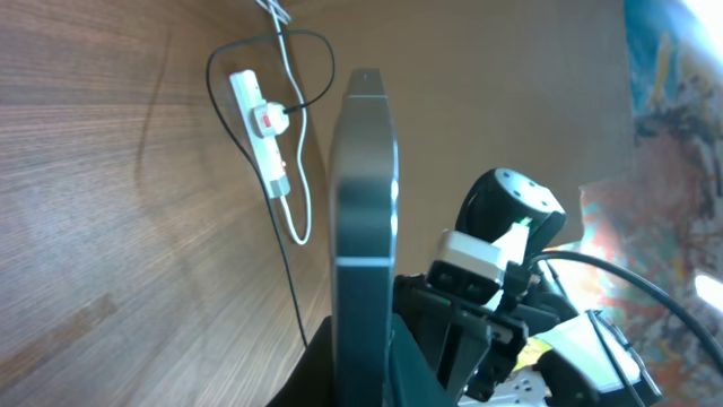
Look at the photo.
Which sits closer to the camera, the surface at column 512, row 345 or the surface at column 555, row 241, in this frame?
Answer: surface at column 512, row 345
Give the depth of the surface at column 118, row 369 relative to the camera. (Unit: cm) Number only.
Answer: 27.1
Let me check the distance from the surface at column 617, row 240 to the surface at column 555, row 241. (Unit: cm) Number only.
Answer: 174.8
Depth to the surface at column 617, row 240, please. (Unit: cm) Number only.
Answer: 231.7
